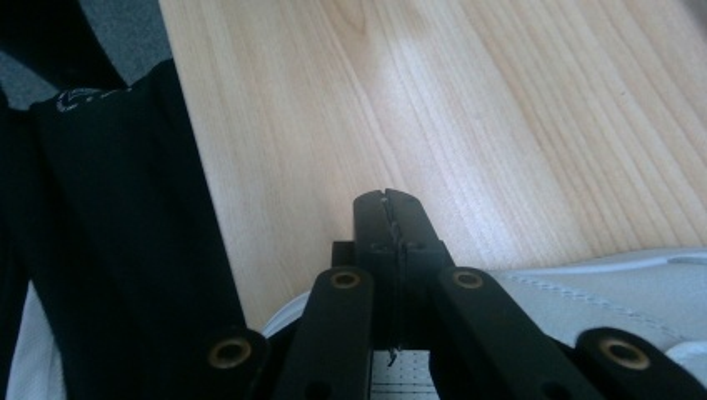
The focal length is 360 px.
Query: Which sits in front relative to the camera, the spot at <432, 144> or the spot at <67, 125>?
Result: The spot at <432, 144>.
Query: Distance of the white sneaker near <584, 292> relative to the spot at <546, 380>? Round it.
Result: Around 5 inches.
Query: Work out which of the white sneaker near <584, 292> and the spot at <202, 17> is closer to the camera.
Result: The white sneaker near <584, 292>.
